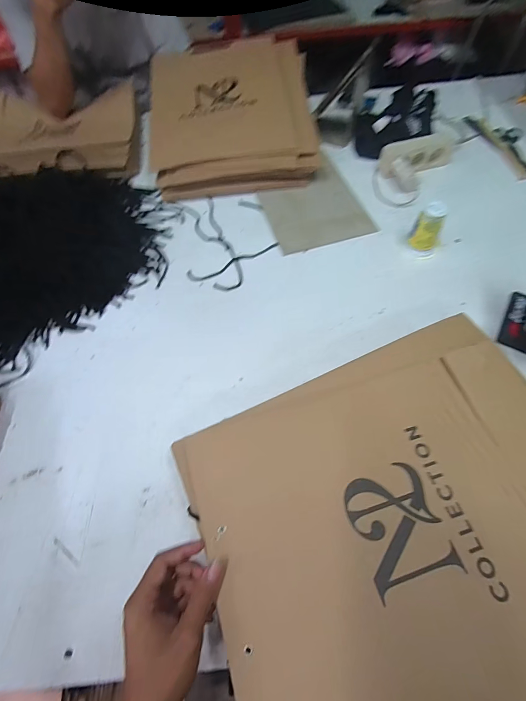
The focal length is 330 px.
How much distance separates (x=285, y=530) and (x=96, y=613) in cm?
25.5

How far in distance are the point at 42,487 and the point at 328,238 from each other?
2.122 feet

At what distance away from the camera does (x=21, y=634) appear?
14.96 inches

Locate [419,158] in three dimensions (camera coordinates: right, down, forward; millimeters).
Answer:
(345, -425, 730)

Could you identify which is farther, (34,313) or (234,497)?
(34,313)

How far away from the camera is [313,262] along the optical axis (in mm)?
647

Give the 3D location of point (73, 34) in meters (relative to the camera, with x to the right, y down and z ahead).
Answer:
(-0.494, -0.825, 0.858)

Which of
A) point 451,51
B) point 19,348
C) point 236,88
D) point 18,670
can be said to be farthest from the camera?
point 451,51

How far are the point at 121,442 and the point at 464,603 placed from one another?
0.458 metres

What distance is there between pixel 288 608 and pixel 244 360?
335 mm

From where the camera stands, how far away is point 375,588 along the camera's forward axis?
1.070 ft

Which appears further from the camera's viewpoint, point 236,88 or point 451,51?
point 451,51

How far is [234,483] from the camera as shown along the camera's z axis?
0.376 metres

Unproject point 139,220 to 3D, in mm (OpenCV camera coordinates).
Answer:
(-269, -283, 712)

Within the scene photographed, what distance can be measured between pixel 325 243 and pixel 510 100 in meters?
0.762

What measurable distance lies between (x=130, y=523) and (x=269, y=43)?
1.157m

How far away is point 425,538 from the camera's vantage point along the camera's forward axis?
1.144ft

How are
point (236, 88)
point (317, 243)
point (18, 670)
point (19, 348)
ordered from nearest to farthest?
point (18, 670) < point (19, 348) < point (317, 243) < point (236, 88)

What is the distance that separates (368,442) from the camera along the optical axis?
402 mm

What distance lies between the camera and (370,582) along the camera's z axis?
1.079 ft

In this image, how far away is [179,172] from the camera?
2.456ft

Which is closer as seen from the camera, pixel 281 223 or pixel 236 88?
pixel 281 223

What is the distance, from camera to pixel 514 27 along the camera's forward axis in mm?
1151
